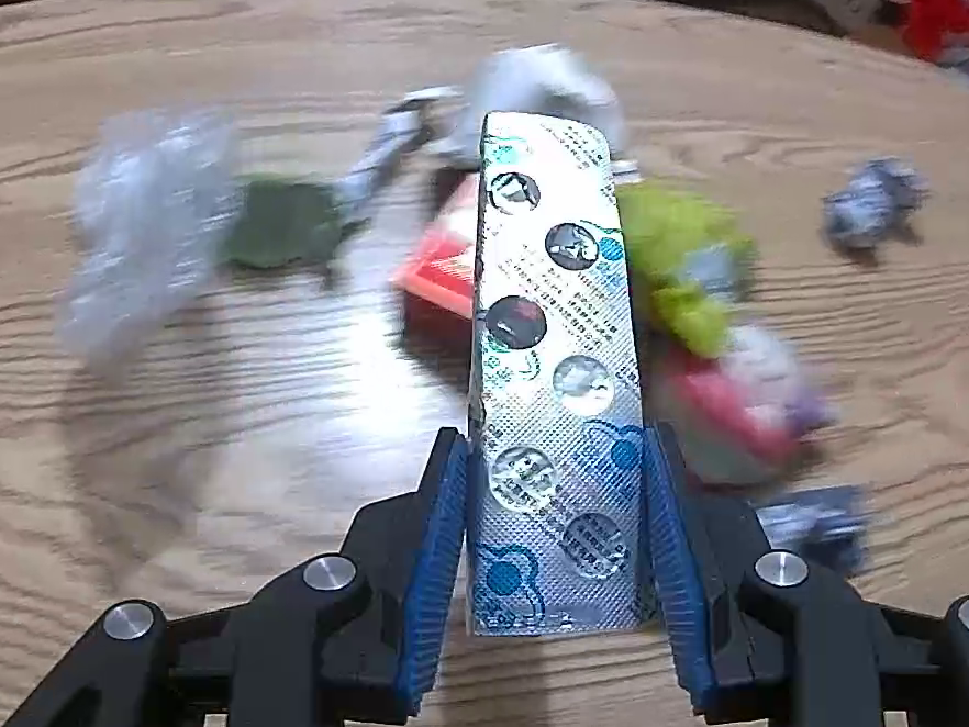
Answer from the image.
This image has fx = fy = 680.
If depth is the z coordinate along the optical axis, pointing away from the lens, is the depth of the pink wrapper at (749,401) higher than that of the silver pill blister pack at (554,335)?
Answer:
Yes.
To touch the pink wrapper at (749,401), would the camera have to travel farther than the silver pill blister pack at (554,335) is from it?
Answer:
Yes.
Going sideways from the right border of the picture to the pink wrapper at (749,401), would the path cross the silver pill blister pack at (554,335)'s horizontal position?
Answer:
No.
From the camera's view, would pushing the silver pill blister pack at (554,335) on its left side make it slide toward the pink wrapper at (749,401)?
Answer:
Yes.
